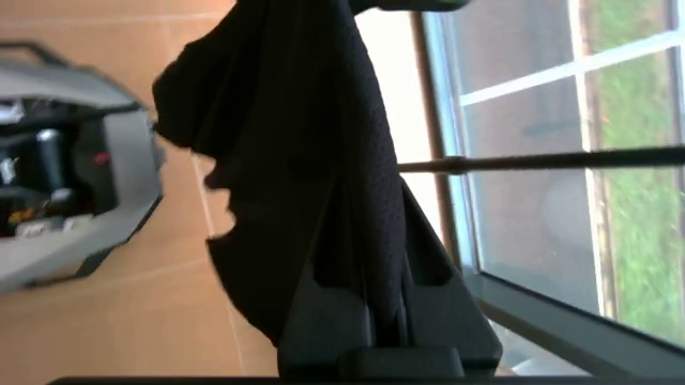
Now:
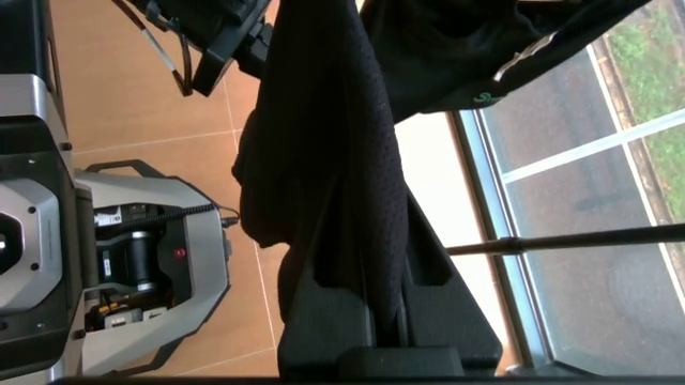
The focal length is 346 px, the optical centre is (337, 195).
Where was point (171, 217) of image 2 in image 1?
[86, 117]
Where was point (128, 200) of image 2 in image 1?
[28, 92]
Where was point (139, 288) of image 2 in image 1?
[53, 194]
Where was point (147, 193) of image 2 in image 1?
[53, 84]
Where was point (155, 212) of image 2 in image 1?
[65, 109]
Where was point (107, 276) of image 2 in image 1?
[9, 181]
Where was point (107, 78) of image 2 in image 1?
out of view
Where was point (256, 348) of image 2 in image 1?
[198, 256]
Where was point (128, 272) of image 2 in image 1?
[38, 176]
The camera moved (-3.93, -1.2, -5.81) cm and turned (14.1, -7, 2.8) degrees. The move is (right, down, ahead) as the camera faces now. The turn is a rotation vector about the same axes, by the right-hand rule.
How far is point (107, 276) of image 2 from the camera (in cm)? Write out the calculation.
In image 1: (9, 181)
Lens distortion: small
Without the rotation = (9, 181) rotated by (-14.1, 7, -2.8) degrees = (76, 278)
Shift in x = 76 − 107 = -31 px
Pixels from centre = 76 − 337 = -261 px
Depth = (focal length × move right − pixels from centre × move ahead) ÷ shift = (346 × (-3.93) − (-261) × (-5.81)) ÷ (-31) = (-1359.78 − 1516.41) ÷ (-31) = -2876.19 ÷ (-31) = 92.8 cm
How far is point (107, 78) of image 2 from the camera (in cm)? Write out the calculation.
In image 1: out of view, so can't triangulate
Estimated depth ≈ 130.0 cm
